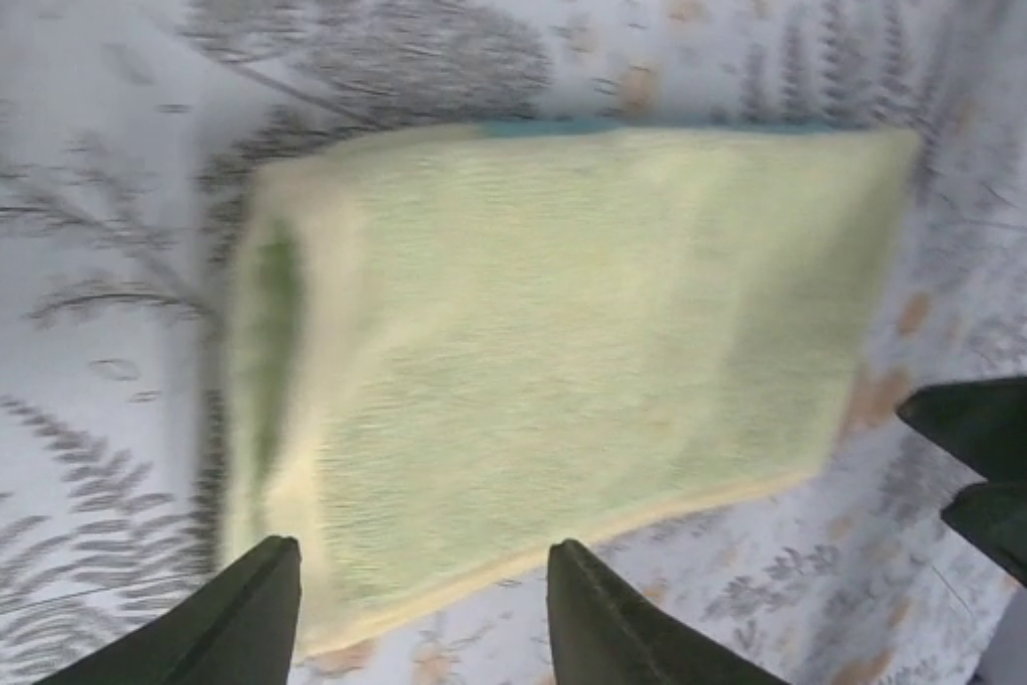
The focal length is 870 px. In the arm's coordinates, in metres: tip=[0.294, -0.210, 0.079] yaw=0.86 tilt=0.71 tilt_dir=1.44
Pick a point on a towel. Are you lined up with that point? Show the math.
Towel: at (548, 319)
Spot straight below the gripper: (275, 432)
Gap right in the image: about 0.078 m
Gap up in the image: about 0.009 m
Image right, in the arm's axes = (cos(yaw), sin(yaw)) = (cos(0.86), sin(0.86)) = (0.652, 0.758)
Image up, in the arm's axes = (-sin(yaw), cos(yaw)) = (-0.758, 0.652)
Move = gap right * image right + gap up * image up = 0.078 * (0.652, 0.758) + 0.009 * (-0.758, 0.652) = (0.044, 0.065) m
New position = tip + move = (0.294, -0.210) + (0.044, 0.065) = (0.338, -0.145) m
Distance to move = sqrt(0.044^2 + 0.065^2) = 0.078 m
Lined up (within 0.02 m)? 0.078 >= 0.02, so no
